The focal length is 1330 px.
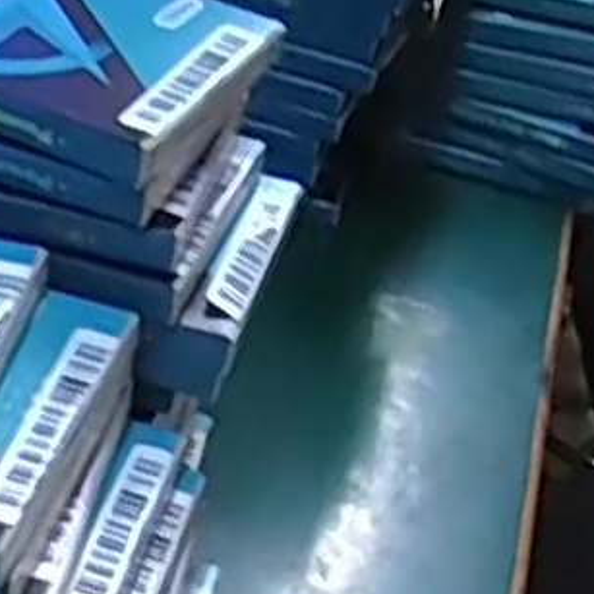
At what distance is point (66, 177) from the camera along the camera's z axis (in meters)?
0.312

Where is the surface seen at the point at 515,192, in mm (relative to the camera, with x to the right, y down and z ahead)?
(107, -52, 665)

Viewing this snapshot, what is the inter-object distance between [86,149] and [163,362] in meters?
0.065

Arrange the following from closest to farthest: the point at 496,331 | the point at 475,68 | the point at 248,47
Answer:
the point at 248,47, the point at 496,331, the point at 475,68

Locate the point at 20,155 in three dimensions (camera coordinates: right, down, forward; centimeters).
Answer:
(-6.6, -3.4, 31.3)

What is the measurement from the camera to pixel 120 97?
314 mm

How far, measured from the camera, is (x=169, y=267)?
12.67 inches

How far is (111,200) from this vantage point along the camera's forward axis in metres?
0.311

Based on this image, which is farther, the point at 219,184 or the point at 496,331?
the point at 496,331

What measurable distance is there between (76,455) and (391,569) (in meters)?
0.172

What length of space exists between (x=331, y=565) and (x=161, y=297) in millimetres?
155

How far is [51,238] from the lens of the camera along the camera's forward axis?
32.5cm

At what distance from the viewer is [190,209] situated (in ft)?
1.094

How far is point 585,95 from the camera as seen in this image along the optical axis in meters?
0.633

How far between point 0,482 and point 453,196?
434 millimetres

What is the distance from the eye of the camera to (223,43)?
1.122 ft

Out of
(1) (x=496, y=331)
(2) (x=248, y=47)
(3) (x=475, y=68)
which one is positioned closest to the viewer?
(2) (x=248, y=47)

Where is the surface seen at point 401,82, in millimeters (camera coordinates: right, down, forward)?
(50, -104, 647)

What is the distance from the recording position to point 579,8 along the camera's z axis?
2.043ft

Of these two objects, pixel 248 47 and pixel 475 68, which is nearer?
pixel 248 47

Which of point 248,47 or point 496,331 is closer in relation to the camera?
point 248,47

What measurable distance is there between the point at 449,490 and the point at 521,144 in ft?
0.729

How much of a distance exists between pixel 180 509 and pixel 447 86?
0.350m
